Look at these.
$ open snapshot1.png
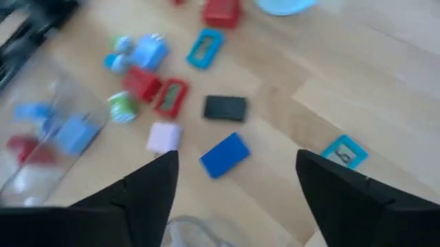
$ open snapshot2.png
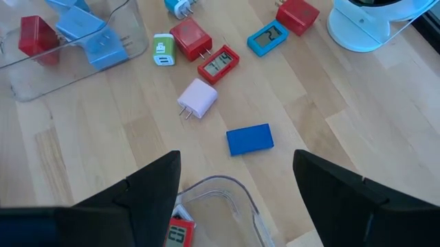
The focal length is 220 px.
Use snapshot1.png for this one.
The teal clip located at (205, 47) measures 0.040 m across.
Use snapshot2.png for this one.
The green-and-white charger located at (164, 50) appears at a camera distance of 0.341 m.
